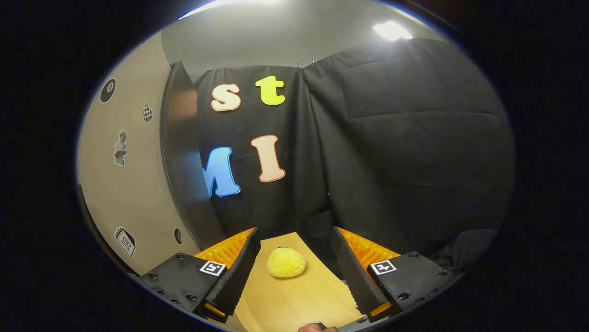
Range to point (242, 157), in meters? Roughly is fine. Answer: 0.77 m
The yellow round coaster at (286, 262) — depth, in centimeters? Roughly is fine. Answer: 48 cm
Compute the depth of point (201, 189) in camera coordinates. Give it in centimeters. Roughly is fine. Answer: 46 cm
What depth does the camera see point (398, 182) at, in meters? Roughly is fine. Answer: 0.56 m
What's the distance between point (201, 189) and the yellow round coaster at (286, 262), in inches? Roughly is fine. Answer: 18 in
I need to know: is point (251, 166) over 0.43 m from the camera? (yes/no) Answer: Yes
